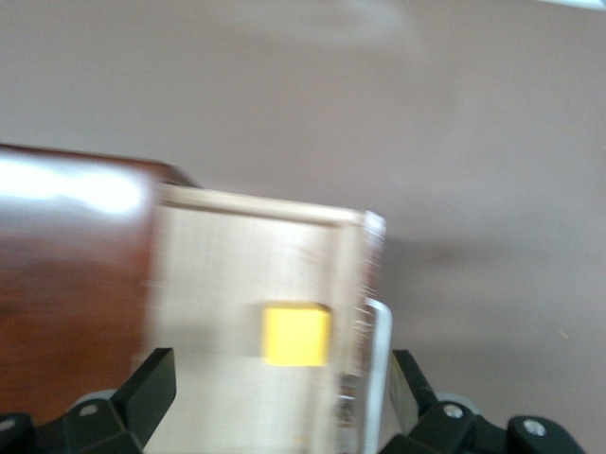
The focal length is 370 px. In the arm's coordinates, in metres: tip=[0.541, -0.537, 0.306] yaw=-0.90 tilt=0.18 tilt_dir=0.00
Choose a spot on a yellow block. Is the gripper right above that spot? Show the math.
Yellow block: at (295, 326)
Going straight down, the gripper lands at: (274, 310)
Offset right in the image ≈ 0.019 m
Offset up in the image ≈ -0.014 m
Image right, in the arm's axes = (cos(yaw), sin(yaw)) = (cos(-0.90), sin(-0.90)) = (0.622, -0.783)
Image up, in the arm's axes = (-sin(yaw), cos(yaw)) = (0.783, 0.622)
Move = offset right · image right + offset up · image up = 0.019 · (0.622, -0.783) + (-0.014) · (0.783, 0.622) = (0.001, -0.024) m
Goal = tip + move = (0.541, -0.537) + (0.001, -0.024) = (0.542, -0.561) m
Length of the move = √(0.001² + (-0.024)²) = 0.024 m
Lined up (within 0.02 m)? 0.024 ≥ 0.02, so no
